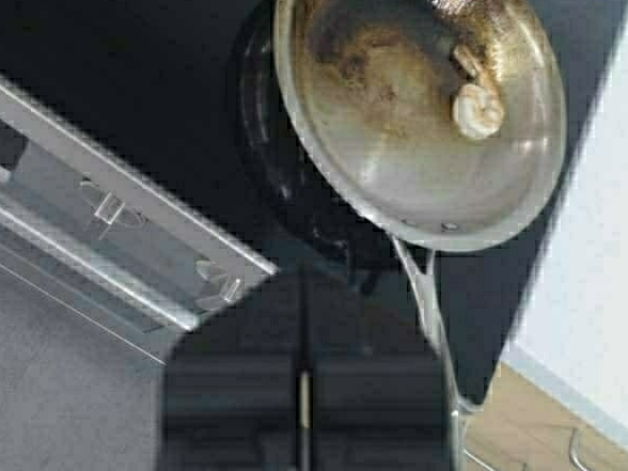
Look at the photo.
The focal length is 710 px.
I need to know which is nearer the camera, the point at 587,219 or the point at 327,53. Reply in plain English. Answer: Should be the point at 327,53.
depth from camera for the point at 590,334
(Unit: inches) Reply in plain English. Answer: About 21.0 inches from the camera.
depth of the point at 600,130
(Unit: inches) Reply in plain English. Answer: The depth is 22.1 inches.
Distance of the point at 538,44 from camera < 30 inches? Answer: Yes.
